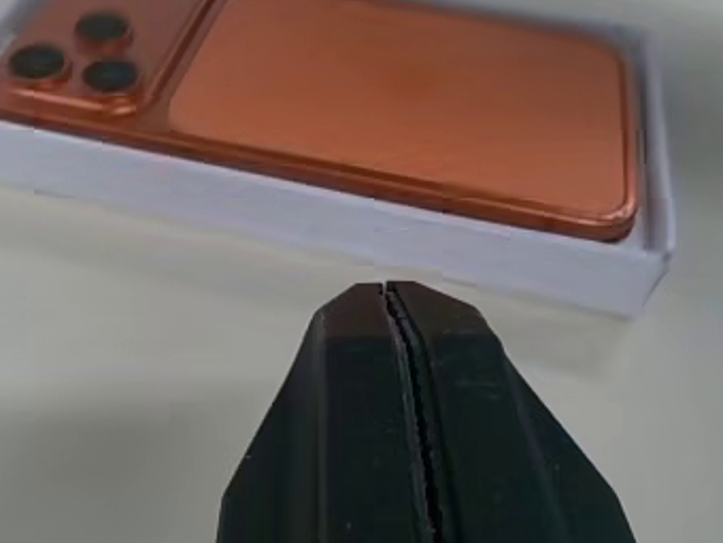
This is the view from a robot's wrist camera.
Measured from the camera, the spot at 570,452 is 0.070 m away.
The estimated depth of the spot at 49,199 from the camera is 0.199 m.
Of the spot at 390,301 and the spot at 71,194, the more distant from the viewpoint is the spot at 71,194.
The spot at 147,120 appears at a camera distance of 0.190 m.
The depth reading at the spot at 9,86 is 0.191 m.
